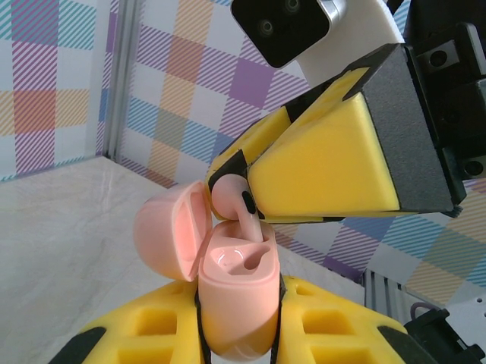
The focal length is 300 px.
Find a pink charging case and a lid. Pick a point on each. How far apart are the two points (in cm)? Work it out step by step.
Pink charging case: at (178, 244), depth ≈ 7.6 cm
Lid: at (172, 227), depth ≈ 7.5 cm
Offset across the image ≈ 0.5 cm
Depth offset = 7.6 − 7.5 = 0.1 cm
Total distance = √(offset across the image² + depth offset²) = √(0.5² + 0.1²) = 0.5 cm
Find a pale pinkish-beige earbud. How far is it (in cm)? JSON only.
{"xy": [233, 202], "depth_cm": 9.6}
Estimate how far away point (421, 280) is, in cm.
64.2
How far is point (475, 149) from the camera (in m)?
0.117
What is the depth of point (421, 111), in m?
0.097
